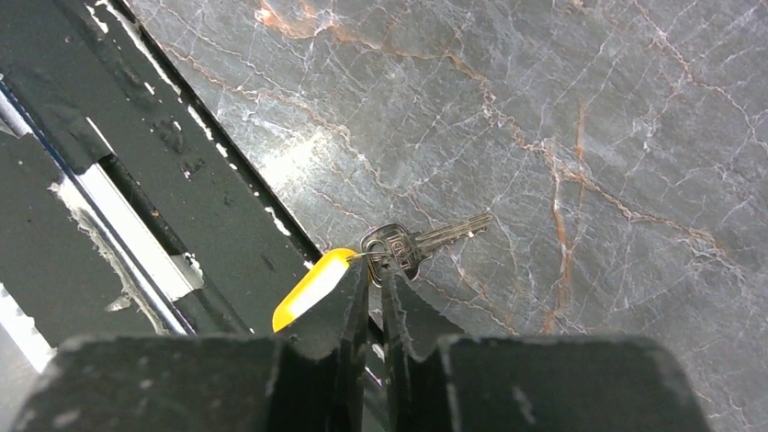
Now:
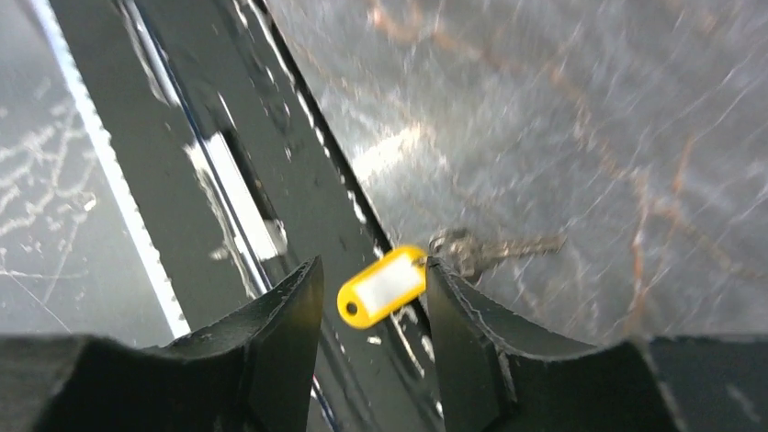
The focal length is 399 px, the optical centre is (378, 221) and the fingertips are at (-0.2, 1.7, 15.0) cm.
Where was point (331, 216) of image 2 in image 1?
[249, 236]
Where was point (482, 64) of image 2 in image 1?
[385, 56]
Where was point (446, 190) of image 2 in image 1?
[370, 188]
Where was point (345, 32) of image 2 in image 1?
[232, 33]
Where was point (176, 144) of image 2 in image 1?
[37, 184]
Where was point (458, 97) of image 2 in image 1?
[366, 92]
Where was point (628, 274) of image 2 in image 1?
[554, 240]
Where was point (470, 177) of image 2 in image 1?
[392, 170]
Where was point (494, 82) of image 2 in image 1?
[399, 72]
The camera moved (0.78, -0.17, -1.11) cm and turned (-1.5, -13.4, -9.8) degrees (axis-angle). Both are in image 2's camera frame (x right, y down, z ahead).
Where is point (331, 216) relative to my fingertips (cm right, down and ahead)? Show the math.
Same point in image 1: (249, 236)
Lens distortion: small
Corrected for the turn = (249, 236) rotated by (1.5, 13.4, 9.8) degrees = (346, 212)
Disparity in x = 346 - 331 = 15 px
Pixels from centre = 346 - 378 = -32 px
Depth = (focal length · move right - pixels from centre · move ahead) / disparity = (399 · 0.78 - (-32) · (-1.11)) / 15 = (311.22 - 35.52) / 15 = 275.7 / 15 = 18.4 cm
Right of the camera = (x - centre x) · depth / focal length = (331 - 378) · 18.4 / 399 = -2.2 cm
Down from the camera = (y - centre y) · depth / focal length = (216 - 221) · 18.4 / 399 = -0.2 cm
Offset = (right, down, depth) - fingertips = (-2.2, -0.2, 18.4) - (-0.2, 1.7, 15.0) = (-2.0, -1.9, 3.4) cm
Is that point where the fingertips would close? no
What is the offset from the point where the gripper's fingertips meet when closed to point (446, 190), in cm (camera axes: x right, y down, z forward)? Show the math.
Same point in image 1: (370, 188)
Lens distortion: small
Corrected for the turn = (370, 188) rotated by (1.5, 13.4, 9.8) degrees = (471, 184)
Disparity in x = 471 - 446 = 25 px
Pixels from centre = 471 - 378 = 93 px
Depth = (focal length · move right - pixels from centre · move ahead) / disparity = (399 · 0.78 - 93 · (-1.11)) / 25 = (311.22 - (-103.23)) / 25 = 414.45 / 25 = 16.6 cm
Right of the camera = (x - centre x) · depth / focal length = (446 - 378) · 16.6 / 399 = 2.8 cm
Down from the camera = (y - centre y) · depth / focal length = (190 - 221) · 16.6 / 399 = -1.3 cm
Offset = (right, down, depth) - fingertips = (2.8, -1.3, 16.6) - (-0.2, 1.7, 15.0) = (3.0, -3.0, 1.6) cm
Is that point where the fingertips would close? no
